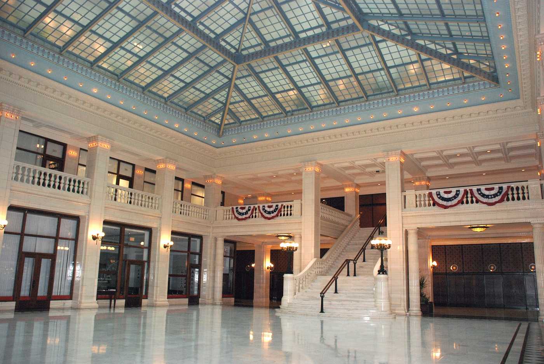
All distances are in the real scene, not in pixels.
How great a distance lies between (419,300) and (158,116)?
14108mm

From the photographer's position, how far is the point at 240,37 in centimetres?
1920

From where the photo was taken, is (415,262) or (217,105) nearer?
(415,262)

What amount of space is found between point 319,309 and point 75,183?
10841 millimetres

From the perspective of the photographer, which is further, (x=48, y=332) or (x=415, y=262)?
(x=415, y=262)

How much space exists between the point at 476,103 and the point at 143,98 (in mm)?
14249

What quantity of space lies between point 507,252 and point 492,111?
10.4 metres

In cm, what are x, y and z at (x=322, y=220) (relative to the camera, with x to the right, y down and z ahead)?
(254, 195, 2300)

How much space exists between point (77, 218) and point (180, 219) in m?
5.56

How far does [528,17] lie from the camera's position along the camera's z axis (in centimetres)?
1243

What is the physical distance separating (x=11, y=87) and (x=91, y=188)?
478cm

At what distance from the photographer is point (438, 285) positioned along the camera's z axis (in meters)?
26.8

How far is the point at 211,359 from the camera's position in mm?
6996

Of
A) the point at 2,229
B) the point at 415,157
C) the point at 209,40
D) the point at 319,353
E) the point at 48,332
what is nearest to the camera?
the point at 319,353

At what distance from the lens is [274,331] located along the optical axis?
1115 cm

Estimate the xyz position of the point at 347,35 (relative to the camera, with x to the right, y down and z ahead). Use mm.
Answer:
(2899, -5575, 17516)

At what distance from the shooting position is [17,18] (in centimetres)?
1589

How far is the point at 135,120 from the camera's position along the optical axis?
20578 mm

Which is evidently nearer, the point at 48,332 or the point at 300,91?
the point at 48,332

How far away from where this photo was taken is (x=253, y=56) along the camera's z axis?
65.1ft

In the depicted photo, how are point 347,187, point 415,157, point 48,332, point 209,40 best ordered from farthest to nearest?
point 347,187, point 415,157, point 209,40, point 48,332

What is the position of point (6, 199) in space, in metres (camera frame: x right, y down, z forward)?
(-9.18, 0.60, 15.84)

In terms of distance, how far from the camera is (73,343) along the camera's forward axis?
332 inches
